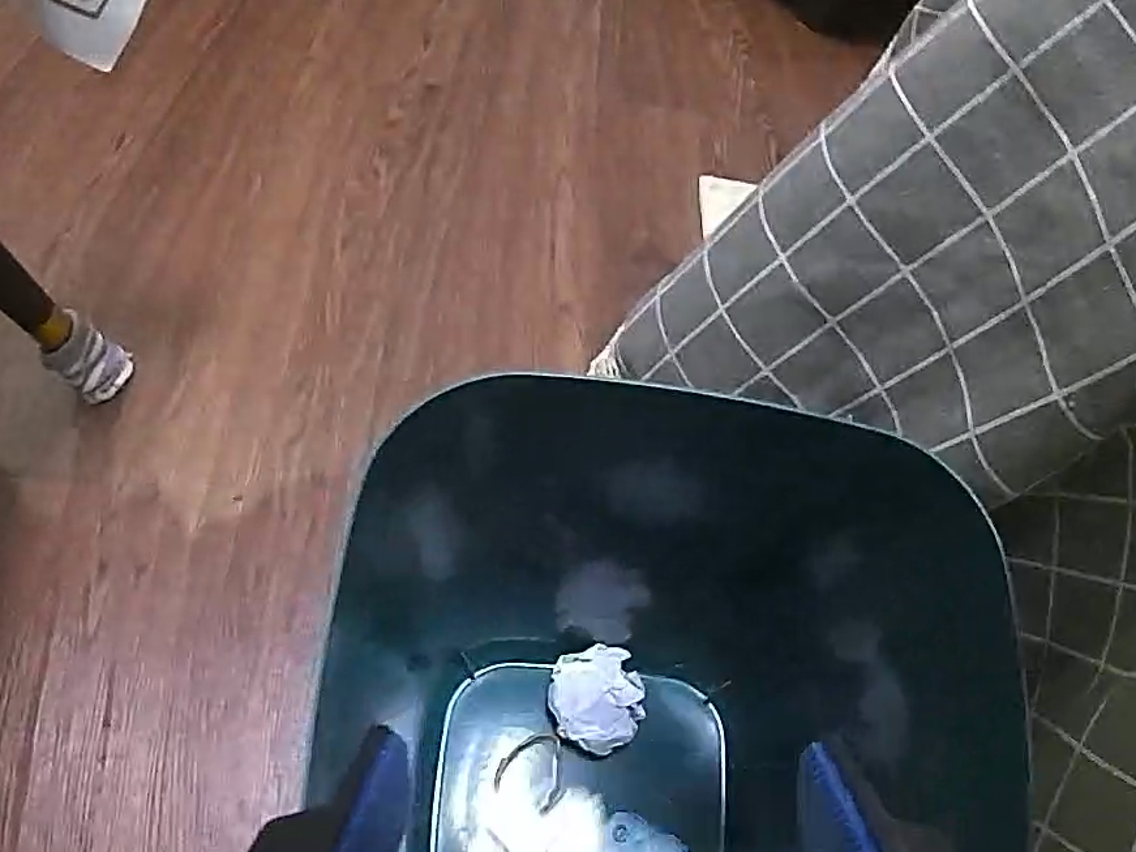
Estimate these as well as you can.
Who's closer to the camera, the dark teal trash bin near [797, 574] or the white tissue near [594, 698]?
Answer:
the dark teal trash bin
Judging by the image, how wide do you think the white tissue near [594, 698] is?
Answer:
approx. 5.5 cm
